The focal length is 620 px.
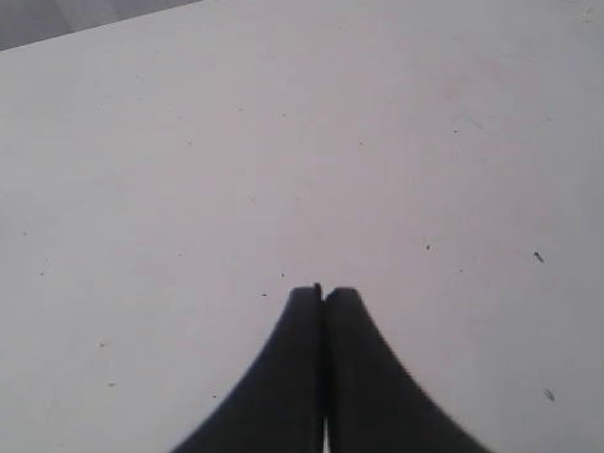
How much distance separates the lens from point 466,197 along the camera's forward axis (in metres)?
0.342

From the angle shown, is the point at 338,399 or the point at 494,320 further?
the point at 494,320

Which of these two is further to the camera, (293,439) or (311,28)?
(311,28)

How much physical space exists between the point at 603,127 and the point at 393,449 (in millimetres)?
344

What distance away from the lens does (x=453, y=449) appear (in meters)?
0.070

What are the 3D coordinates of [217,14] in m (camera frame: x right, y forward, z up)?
(-0.089, 0.643, 0.223)

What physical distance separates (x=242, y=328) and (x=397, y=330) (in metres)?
0.076

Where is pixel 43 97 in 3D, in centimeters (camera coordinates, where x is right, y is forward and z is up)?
(-23.9, 57.9, 12.0)

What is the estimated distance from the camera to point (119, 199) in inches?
16.53

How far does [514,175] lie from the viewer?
0.346 metres

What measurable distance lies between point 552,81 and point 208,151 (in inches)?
9.39

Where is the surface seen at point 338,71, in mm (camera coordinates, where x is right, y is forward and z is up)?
(29, 487, 123)

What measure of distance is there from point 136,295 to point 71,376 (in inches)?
2.04

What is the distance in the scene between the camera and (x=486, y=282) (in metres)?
0.296

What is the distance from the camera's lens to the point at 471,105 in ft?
1.336

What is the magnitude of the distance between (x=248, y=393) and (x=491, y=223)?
0.863ft

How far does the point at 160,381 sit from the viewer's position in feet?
0.981

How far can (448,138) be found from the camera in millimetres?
386

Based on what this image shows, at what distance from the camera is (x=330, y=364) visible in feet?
0.299

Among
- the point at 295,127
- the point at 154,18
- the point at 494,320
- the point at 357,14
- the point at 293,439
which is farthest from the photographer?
the point at 154,18

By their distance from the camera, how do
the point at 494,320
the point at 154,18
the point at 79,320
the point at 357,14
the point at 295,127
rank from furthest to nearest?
1. the point at 154,18
2. the point at 357,14
3. the point at 295,127
4. the point at 79,320
5. the point at 494,320

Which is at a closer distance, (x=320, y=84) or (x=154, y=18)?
(x=320, y=84)

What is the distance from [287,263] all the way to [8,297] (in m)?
0.165
